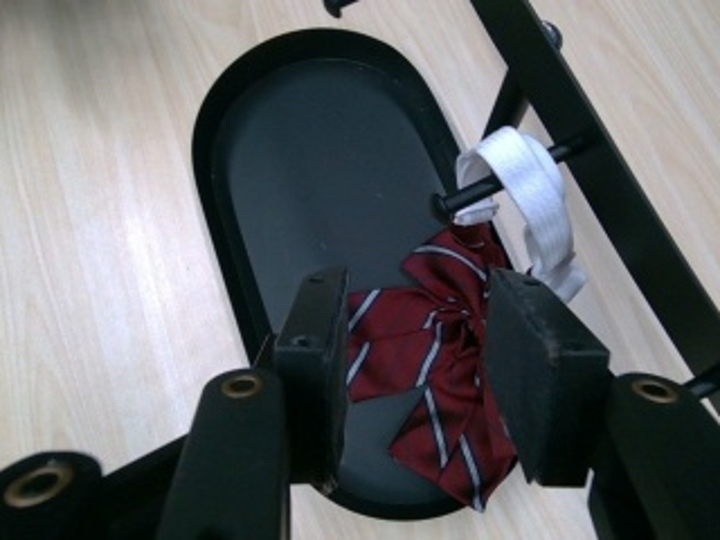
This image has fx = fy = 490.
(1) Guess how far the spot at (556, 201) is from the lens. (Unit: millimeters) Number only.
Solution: 122
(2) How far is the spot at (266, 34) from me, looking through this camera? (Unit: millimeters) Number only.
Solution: 352
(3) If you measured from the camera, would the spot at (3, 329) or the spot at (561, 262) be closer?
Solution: spot at (561, 262)
